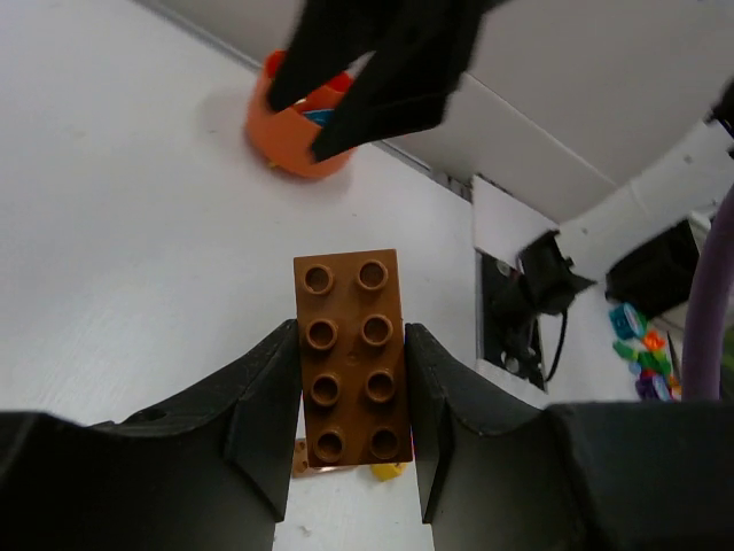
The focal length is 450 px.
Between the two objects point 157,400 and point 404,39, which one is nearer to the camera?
point 404,39

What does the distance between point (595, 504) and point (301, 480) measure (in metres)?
0.395

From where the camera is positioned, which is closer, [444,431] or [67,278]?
[444,431]

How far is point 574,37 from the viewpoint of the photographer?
0.655 metres

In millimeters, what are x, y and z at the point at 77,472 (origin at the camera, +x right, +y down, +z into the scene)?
(-27, 18, 41)

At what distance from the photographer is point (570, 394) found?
0.650 metres

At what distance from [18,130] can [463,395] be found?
514 mm

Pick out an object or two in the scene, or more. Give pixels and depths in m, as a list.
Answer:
- brown two-by-four lego (348, 356): 0.141 m

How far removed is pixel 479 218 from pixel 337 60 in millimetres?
549

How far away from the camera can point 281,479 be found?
0.113 meters

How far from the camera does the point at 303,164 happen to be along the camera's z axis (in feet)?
1.814

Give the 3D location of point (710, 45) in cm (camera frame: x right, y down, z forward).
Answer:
(49.5, -34.4, 64.7)

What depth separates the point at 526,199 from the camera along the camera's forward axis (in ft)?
2.845

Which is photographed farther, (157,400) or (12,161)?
(12,161)

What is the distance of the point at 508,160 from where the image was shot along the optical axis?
0.811 m

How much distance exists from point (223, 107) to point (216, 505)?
60.6cm

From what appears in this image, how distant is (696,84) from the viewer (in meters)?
0.687

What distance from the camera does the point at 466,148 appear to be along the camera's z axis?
80.2cm
